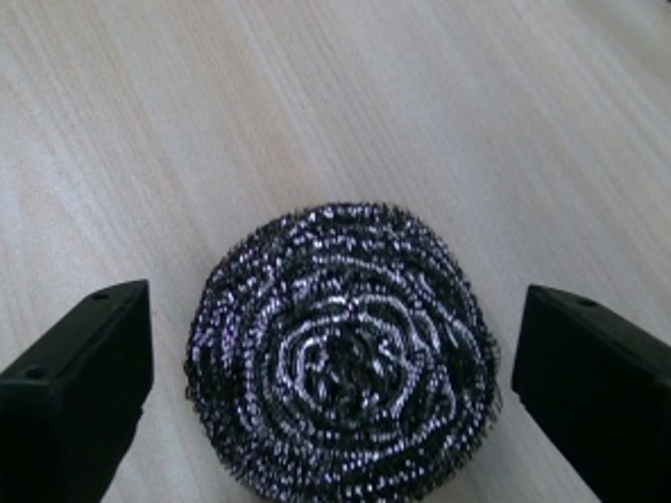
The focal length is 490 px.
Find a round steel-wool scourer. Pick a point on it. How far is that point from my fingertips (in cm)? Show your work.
Where the fingertips would meet: pixel (323, 309), depth ≈ 11.2 cm
Round steel-wool scourer: pixel (343, 354), depth ≈ 8.3 cm
Forward = object depth - fingertip depth = 8.3 - 11.2 = -2.9 cm
Right of the fingertips ≈ 0.1 cm
Down from the fingertips ≈ 0.6 cm
Straight-line distance = √(forward² + right² + down²) = √((-2.9)² + 0.1² + 0.6²) = 3.0 cm
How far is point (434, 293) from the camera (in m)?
0.085
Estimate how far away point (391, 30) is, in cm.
13.2
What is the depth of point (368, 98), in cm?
12.9
